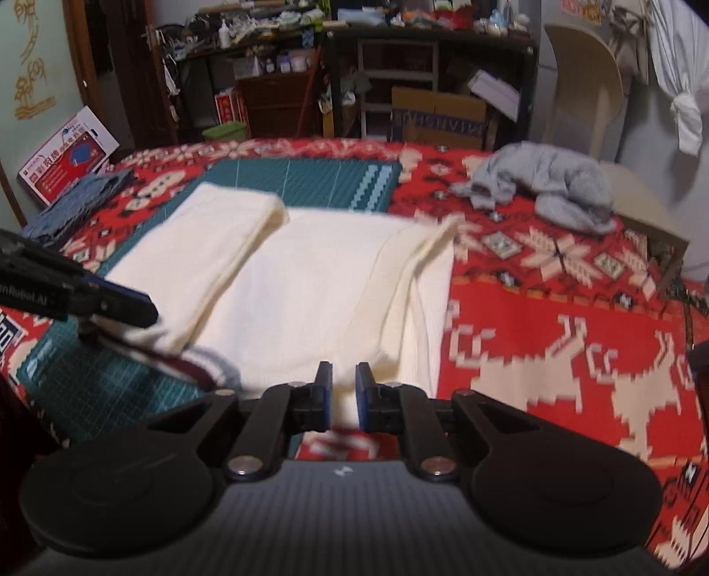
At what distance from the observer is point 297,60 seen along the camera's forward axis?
150.2cm

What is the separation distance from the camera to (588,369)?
18.2 cm

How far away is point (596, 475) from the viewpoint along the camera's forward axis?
3.9 centimetres

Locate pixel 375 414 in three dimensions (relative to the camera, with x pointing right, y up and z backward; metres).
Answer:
(0.011, -0.039, -0.098)

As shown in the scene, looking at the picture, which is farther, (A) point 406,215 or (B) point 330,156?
(B) point 330,156

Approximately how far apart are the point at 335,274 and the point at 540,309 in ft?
0.55

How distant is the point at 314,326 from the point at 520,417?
0.16m

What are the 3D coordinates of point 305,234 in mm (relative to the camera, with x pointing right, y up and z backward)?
(-33, 49, -289)

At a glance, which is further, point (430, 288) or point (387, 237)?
point (387, 237)

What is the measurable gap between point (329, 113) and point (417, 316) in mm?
1709

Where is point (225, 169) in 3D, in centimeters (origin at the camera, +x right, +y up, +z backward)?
(-18.3, 18.8, -46.9)

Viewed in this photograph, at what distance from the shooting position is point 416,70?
150.9cm

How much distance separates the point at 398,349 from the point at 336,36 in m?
1.60

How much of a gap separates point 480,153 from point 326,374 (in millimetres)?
480

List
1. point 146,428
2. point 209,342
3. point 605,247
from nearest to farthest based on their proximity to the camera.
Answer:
point 146,428, point 209,342, point 605,247

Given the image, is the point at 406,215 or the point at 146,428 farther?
the point at 406,215

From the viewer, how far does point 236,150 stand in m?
0.54

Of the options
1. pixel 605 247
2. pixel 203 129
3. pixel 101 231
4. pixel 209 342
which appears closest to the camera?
pixel 209 342

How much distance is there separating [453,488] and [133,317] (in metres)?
0.20

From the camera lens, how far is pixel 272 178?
426mm

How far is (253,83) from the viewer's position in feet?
5.25

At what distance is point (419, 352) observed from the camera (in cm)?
19.7

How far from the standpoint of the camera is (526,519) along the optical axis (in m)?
0.04
